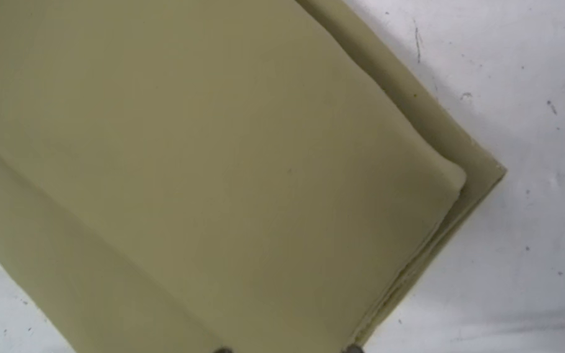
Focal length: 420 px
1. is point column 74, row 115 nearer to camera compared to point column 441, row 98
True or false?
False.
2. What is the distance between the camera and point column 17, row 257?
It's about 0.233 metres away.
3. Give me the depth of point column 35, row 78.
I'd estimate 0.226 metres.
